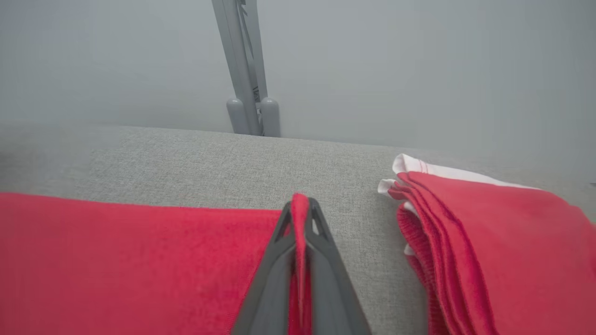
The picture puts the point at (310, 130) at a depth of 20.4 in.
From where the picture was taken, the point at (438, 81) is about 15.2 in away.
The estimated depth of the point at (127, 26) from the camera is 15.1 in.
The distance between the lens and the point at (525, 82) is 14.0 in.
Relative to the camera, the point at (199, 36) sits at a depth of 15.1 in.
